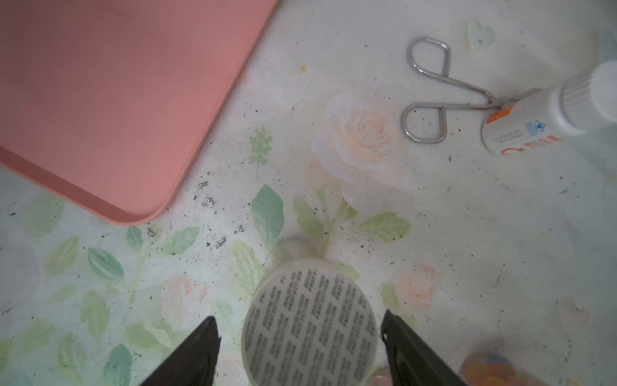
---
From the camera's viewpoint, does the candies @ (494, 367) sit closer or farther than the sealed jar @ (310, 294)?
farther
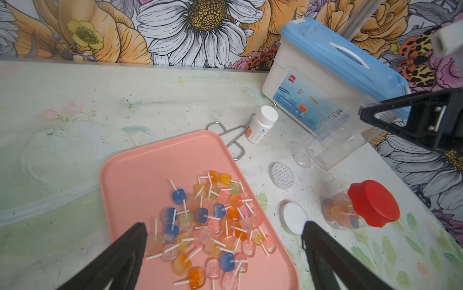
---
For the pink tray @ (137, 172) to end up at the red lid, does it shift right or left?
right
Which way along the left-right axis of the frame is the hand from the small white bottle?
left
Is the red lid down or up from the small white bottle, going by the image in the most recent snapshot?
down
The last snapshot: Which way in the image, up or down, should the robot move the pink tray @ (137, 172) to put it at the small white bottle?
up
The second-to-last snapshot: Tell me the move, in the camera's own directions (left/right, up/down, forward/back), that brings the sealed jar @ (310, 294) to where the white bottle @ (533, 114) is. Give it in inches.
7.3 inches to the right, 4.1 inches up and 3.3 inches forward
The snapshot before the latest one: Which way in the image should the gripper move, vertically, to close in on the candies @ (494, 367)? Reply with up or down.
down
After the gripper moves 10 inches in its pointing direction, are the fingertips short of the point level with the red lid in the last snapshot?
no
